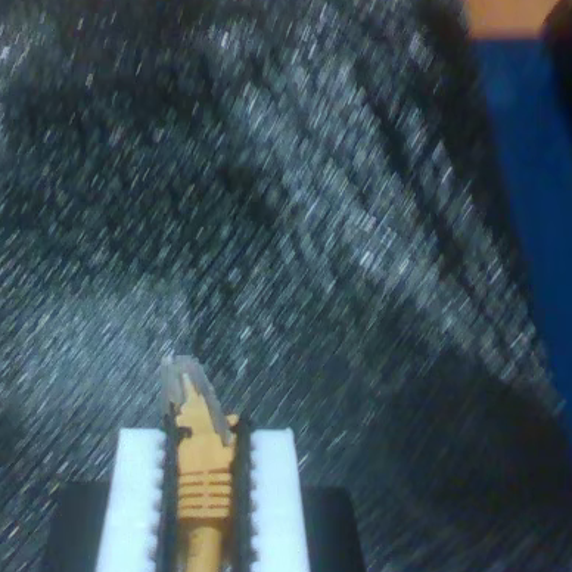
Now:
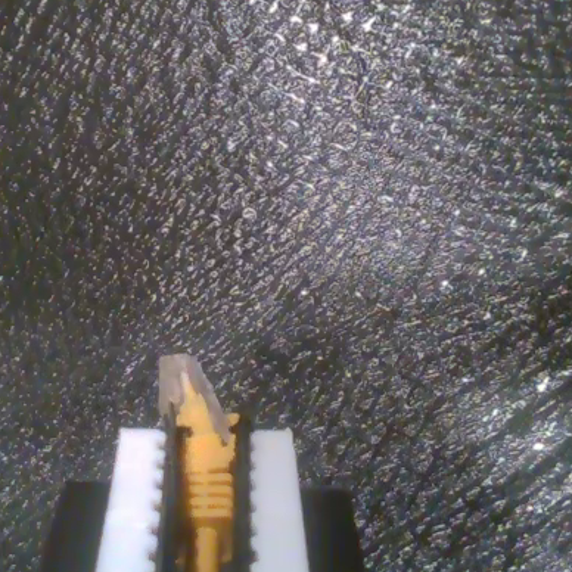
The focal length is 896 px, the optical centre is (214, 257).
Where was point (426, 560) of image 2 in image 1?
out of view
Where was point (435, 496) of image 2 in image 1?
out of view
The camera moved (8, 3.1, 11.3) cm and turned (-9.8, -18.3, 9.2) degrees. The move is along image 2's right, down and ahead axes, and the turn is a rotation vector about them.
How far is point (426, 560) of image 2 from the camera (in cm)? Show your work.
In image 1: out of view, so can't triangulate
Depth by eye ≈ 30.1 cm
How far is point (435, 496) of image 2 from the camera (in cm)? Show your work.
In image 1: out of view, so can't triangulate
Depth by eye ≈ 30.5 cm
